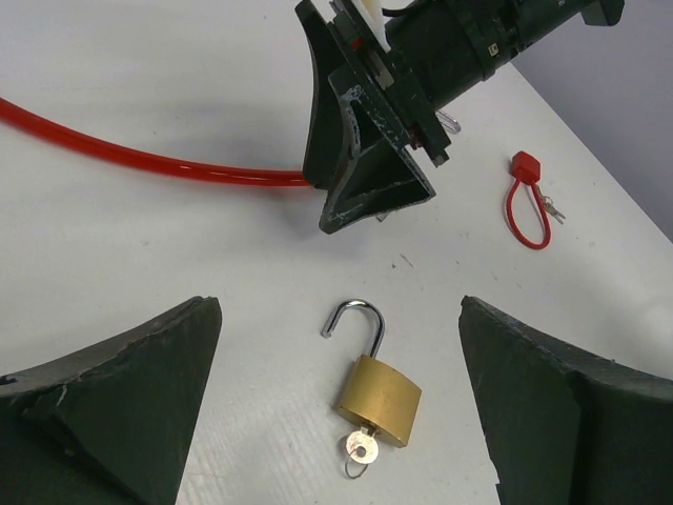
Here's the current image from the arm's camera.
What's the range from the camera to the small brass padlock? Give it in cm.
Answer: 24.9
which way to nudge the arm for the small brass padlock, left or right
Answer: right
